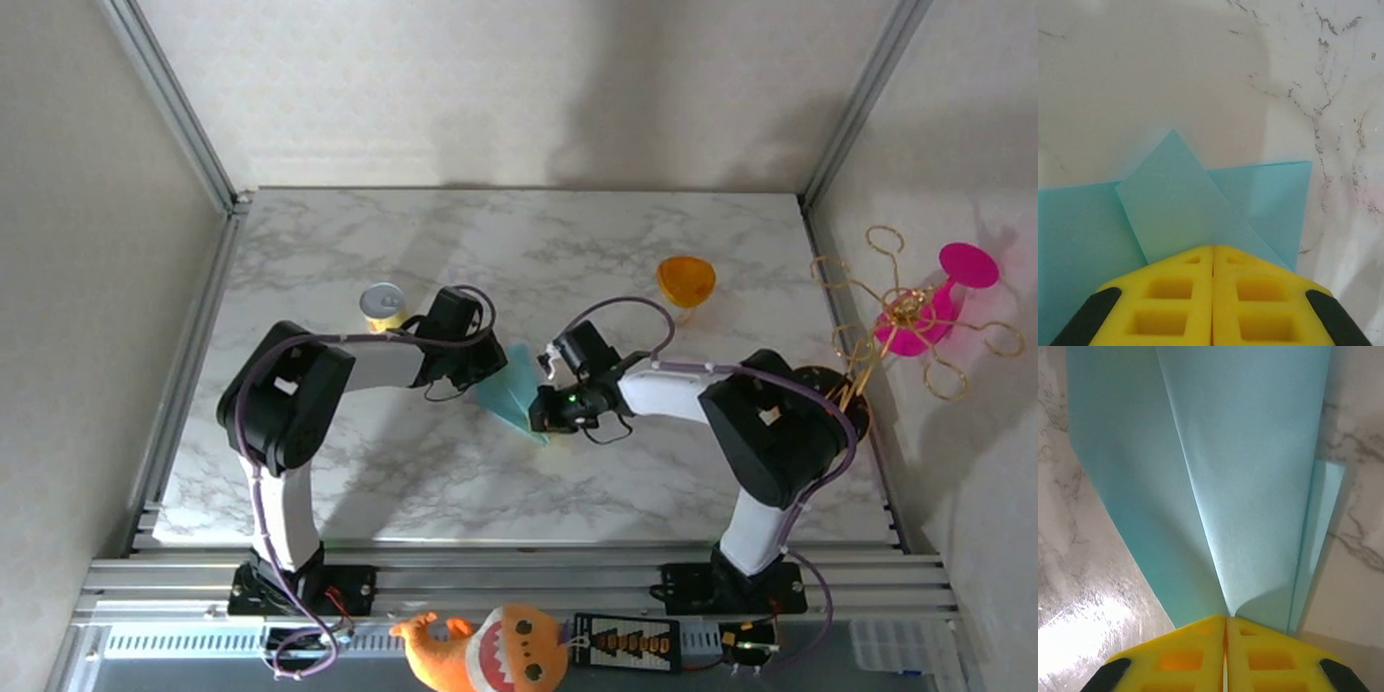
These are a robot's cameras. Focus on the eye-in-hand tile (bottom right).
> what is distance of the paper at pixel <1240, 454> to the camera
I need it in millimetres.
Close to 81 mm.
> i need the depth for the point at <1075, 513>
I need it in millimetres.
Looks like 137 mm.
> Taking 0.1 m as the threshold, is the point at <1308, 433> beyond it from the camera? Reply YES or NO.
NO
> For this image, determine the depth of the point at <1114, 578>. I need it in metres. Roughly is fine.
It's roughly 0.13 m from the lens.
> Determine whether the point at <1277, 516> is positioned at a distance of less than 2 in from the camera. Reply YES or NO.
NO
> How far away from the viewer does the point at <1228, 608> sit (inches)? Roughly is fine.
About 4 in.
